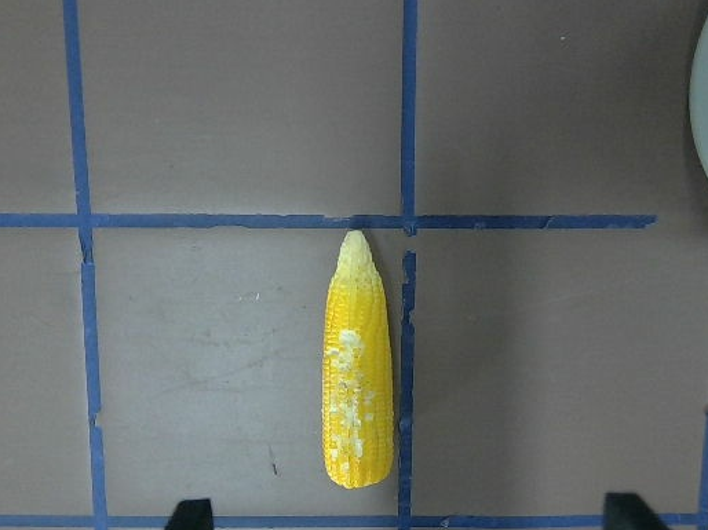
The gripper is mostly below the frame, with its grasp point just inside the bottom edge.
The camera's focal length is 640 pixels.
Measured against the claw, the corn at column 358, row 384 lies left.
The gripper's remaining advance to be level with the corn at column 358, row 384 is 283 millimetres.
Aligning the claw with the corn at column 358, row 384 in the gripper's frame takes 11 millimetres left and 46 millimetres down.
